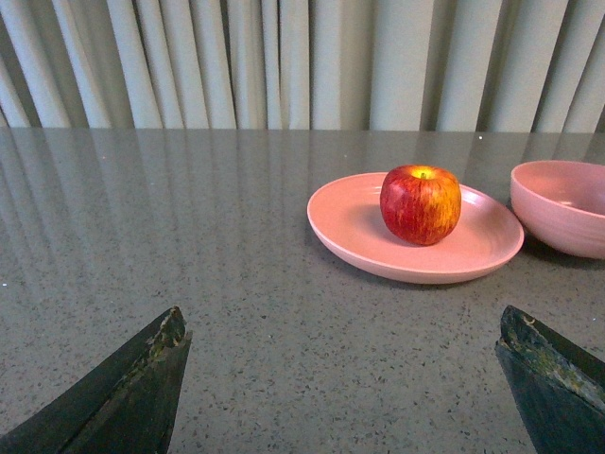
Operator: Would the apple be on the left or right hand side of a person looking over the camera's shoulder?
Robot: Right
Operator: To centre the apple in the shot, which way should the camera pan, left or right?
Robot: Right
